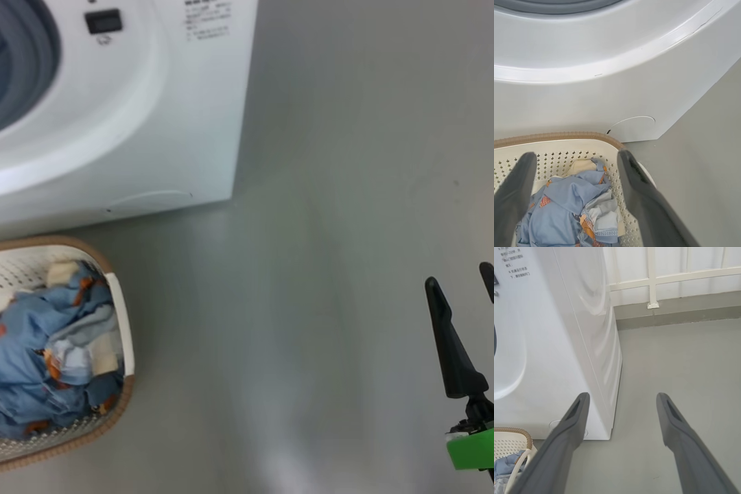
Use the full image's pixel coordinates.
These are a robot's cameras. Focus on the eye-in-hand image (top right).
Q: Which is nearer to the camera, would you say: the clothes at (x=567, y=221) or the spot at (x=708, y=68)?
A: clothes at (x=567, y=221)
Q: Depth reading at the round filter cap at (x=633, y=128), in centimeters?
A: 44.9
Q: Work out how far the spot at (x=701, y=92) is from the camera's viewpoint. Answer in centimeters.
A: 39.5
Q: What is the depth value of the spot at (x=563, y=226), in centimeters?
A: 29.3
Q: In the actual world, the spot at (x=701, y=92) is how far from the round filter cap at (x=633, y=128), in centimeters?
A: 14.4
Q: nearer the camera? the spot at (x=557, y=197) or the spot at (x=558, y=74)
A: spot at (x=558, y=74)
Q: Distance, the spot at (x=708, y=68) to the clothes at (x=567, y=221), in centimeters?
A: 31.2
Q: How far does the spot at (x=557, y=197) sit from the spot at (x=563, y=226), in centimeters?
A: 4.2
